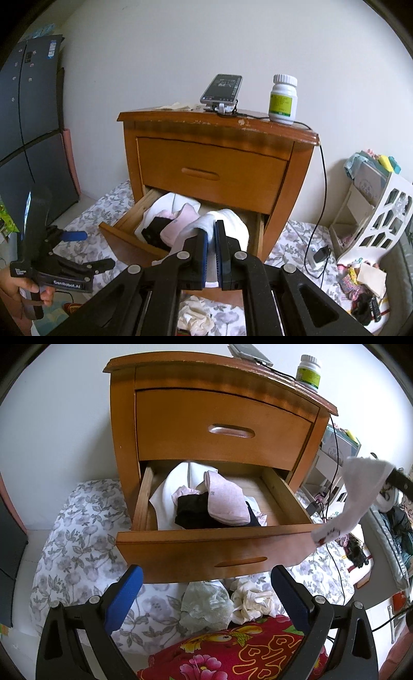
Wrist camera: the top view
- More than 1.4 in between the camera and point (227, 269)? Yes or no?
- Yes
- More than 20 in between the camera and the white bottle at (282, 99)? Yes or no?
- No
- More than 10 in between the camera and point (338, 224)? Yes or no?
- Yes
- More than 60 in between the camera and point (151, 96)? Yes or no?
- No
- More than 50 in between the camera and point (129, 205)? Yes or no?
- No
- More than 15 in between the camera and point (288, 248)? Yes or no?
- Yes
